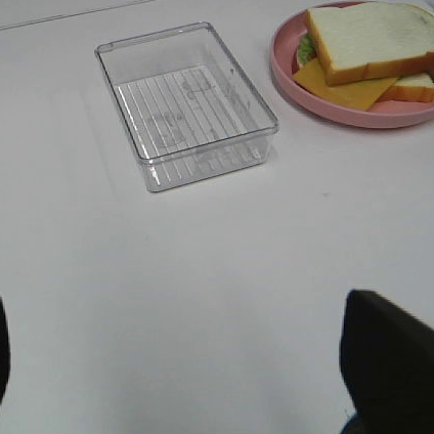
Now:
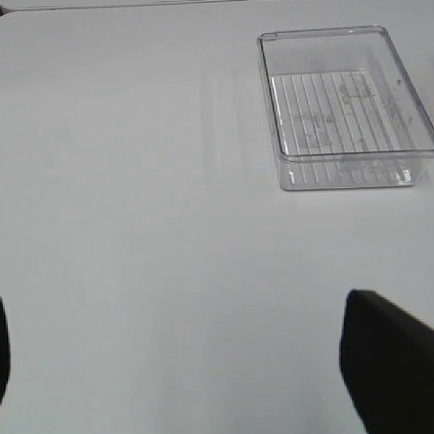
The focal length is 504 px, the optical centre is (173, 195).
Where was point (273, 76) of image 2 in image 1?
[119, 85]
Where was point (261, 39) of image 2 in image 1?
[98, 51]
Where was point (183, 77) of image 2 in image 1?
[29, 101]
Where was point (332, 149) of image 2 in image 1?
[187, 144]
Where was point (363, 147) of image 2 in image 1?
[215, 137]
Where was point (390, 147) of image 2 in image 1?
[237, 132]
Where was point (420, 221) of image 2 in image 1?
[276, 193]
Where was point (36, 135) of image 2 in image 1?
out of view
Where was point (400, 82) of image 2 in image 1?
[233, 71]
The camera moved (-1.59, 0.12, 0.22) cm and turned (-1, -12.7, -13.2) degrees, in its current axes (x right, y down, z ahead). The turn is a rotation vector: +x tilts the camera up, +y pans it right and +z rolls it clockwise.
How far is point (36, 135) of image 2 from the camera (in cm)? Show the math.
Match in image 1: out of view, so can't triangulate
Depth by eye ≈ 53.2 cm
